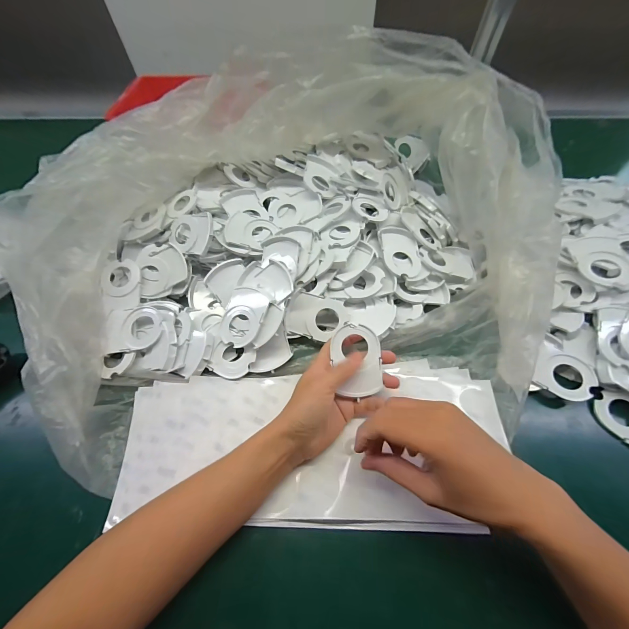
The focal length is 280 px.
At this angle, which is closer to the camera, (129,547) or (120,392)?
(129,547)

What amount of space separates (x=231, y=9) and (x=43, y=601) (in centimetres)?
128.5

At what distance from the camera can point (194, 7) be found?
807mm

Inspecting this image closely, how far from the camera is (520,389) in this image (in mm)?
298

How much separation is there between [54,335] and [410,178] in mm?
513

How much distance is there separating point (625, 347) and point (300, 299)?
0.38 metres

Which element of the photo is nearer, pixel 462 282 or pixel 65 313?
pixel 65 313

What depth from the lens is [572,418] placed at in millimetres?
316

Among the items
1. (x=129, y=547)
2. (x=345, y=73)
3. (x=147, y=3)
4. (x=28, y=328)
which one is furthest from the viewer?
(x=147, y=3)

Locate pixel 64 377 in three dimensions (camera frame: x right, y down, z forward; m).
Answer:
(-0.257, 0.064, 0.289)

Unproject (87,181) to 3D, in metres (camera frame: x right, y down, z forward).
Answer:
(-0.296, -0.173, 0.365)

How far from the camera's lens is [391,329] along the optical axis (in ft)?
1.12

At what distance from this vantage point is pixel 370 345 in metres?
0.31

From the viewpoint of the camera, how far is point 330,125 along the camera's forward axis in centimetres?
44.8

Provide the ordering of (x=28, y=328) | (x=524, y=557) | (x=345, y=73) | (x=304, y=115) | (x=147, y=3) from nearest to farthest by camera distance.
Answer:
(x=524, y=557) < (x=28, y=328) < (x=345, y=73) < (x=304, y=115) < (x=147, y=3)

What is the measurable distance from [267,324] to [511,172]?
0.36 m

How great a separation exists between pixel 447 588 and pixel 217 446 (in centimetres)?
24.8

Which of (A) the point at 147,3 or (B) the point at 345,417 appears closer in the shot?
(B) the point at 345,417

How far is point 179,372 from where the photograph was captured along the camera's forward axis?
0.33m

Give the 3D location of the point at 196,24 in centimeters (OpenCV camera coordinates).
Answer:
(-34.8, -85.7, 83.1)

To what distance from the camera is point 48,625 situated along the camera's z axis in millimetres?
190

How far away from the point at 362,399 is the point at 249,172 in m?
0.39

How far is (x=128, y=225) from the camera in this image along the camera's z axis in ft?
1.35
